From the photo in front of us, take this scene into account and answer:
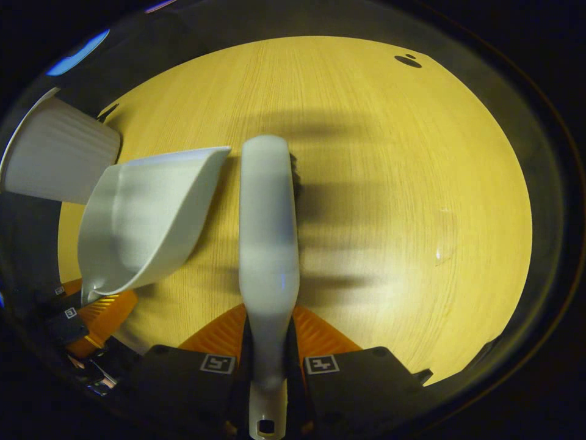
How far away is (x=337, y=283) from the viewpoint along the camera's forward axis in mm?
153

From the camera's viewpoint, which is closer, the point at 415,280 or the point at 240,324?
the point at 240,324

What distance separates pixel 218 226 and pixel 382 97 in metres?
0.239

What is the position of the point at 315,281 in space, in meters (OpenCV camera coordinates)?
(0.020, 0.058, 0.156)

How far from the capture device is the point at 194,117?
0.608ft

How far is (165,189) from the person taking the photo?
178 millimetres

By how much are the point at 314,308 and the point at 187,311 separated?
138 millimetres

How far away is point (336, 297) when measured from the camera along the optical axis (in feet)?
0.499

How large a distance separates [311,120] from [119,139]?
322mm

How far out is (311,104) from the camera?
0.168 meters

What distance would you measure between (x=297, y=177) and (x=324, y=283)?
0.341 ft

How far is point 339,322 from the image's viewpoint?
0.148 meters

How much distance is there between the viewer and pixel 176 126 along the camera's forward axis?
7.37 inches

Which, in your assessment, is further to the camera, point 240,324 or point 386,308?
point 386,308

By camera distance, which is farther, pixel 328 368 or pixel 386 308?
pixel 386 308

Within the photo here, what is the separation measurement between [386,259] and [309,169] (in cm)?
10.8

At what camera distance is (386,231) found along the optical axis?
149mm

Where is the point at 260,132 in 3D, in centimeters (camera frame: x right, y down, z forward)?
(-2.9, -9.7, 17.2)

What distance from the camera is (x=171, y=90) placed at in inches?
7.90

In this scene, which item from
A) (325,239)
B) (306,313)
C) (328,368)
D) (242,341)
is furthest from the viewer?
(325,239)

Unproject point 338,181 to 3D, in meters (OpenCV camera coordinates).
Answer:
(0.039, -0.037, 0.158)

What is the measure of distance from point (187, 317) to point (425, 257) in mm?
252

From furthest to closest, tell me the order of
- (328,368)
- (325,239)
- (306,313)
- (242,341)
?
1. (325,239)
2. (306,313)
3. (242,341)
4. (328,368)
